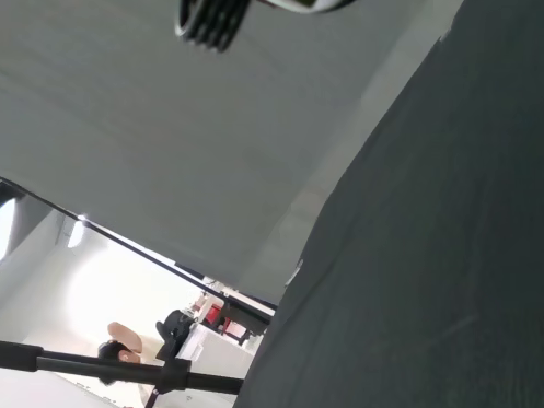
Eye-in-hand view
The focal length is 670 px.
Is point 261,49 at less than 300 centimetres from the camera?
Yes
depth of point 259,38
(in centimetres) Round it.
Maybe 172 centimetres.
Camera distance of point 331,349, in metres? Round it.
Roughly 0.43 metres.
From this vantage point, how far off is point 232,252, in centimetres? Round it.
Approximately 210 centimetres.
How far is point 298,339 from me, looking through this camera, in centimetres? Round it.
That's 56 centimetres.
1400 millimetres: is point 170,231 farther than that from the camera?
Yes
